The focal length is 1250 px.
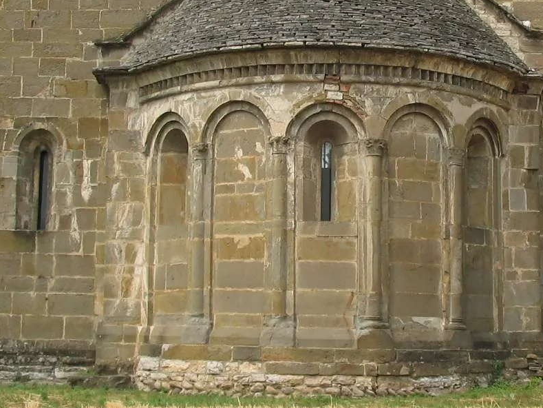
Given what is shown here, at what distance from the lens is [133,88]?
61.8ft

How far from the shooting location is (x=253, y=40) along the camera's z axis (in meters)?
16.8

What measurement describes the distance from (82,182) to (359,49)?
17.6ft

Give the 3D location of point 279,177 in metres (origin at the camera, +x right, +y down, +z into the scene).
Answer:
(0.11, -0.35, 16.75)

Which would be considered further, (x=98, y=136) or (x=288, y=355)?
(x=98, y=136)

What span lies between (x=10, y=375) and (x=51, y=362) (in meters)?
0.63

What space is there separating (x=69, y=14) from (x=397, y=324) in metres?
7.56

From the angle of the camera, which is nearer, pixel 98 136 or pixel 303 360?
pixel 303 360

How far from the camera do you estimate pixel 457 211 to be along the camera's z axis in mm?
17160

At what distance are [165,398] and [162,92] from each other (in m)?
4.44

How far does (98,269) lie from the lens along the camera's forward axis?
63.4 ft

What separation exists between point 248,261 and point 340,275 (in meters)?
1.25

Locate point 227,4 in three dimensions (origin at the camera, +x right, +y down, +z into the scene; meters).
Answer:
(-0.63, -2.84, 17.78)

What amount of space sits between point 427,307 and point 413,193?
5.07 ft

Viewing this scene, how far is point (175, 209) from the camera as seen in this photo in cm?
1810

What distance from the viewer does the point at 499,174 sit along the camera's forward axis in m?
18.2

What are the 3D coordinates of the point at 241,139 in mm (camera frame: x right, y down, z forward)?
(-415, -883, 17193)

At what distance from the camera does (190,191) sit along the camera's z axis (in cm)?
1747

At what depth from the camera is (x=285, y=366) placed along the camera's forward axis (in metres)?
16.4

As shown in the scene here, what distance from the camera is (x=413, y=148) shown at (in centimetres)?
1708
